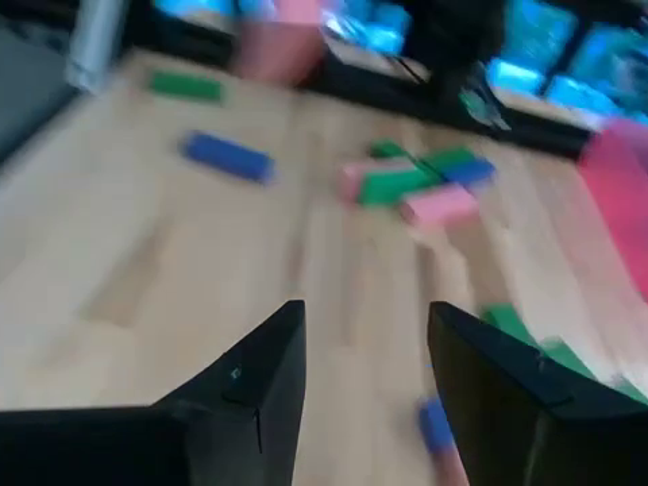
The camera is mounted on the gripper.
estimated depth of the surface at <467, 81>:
51.2 cm
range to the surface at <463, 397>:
8.5 cm
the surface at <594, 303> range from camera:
36.3 cm
